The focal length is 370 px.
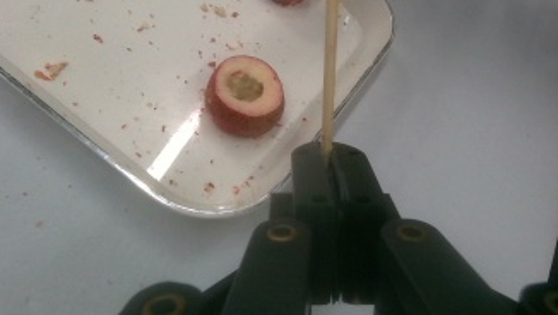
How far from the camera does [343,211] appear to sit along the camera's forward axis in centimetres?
7.9

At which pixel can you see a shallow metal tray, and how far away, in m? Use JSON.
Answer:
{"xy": [184, 196], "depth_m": 0.134}

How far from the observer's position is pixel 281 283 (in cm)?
5.8

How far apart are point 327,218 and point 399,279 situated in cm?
2.1

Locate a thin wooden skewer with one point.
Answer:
(329,48)

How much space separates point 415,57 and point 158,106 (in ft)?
0.457

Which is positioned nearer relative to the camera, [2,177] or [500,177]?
[2,177]

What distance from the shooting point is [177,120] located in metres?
0.144

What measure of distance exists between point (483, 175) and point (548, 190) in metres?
0.043

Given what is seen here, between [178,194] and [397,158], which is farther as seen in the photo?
[397,158]

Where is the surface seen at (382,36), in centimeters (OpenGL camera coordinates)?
(5.1, 6.0, -18.1)

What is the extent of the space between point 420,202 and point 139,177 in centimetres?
11.8

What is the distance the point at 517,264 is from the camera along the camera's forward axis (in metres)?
0.169

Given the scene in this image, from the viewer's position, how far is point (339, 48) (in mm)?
184

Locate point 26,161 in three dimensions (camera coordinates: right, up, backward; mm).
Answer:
(-84, -1, -126)

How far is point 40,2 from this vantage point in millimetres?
147

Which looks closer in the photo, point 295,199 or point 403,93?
point 295,199

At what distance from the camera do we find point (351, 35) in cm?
19.0

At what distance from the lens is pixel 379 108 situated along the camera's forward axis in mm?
180
